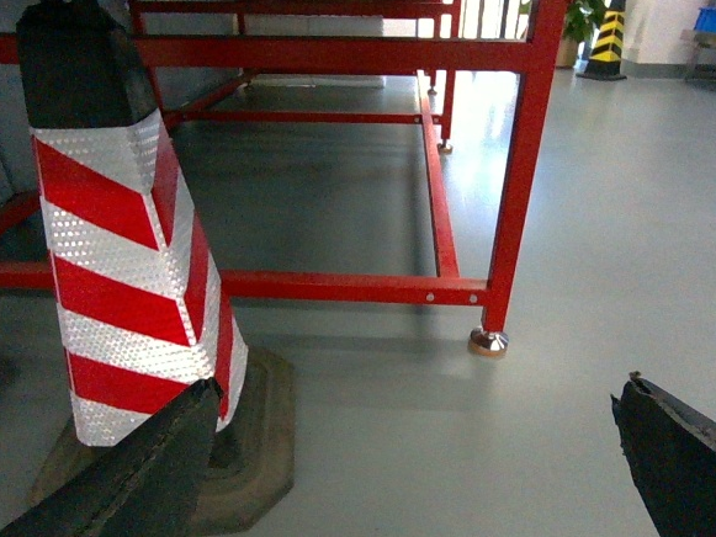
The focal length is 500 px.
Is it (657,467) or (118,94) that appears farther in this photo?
(118,94)

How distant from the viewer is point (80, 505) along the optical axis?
0.225ft

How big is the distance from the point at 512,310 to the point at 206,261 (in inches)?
27.94

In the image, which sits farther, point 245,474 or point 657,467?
point 245,474

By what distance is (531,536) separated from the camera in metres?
0.654

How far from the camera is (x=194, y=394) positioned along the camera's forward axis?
0.312 ft

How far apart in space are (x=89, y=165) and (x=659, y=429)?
1.904 ft

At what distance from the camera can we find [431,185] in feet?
4.608

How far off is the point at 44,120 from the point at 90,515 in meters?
0.561

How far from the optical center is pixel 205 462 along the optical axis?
0.096 meters

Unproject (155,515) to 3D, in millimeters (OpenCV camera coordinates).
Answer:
(-33, 40, 80)

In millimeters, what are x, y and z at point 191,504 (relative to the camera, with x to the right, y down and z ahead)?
(-31, 44, 90)

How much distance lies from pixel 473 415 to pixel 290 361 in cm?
36.4

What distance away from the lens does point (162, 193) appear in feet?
1.913

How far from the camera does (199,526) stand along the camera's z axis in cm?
65.9

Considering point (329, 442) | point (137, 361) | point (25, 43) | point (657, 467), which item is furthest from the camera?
point (329, 442)

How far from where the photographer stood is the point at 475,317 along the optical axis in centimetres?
109.3

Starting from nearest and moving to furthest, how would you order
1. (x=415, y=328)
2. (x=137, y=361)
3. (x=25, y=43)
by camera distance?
1. (x=25, y=43)
2. (x=137, y=361)
3. (x=415, y=328)

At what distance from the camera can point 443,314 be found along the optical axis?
110.6cm

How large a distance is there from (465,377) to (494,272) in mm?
207

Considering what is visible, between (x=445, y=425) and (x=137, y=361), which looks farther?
(x=445, y=425)

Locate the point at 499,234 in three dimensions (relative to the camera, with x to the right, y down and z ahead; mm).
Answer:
(252, -60, 874)

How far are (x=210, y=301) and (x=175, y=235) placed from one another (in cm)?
12.4
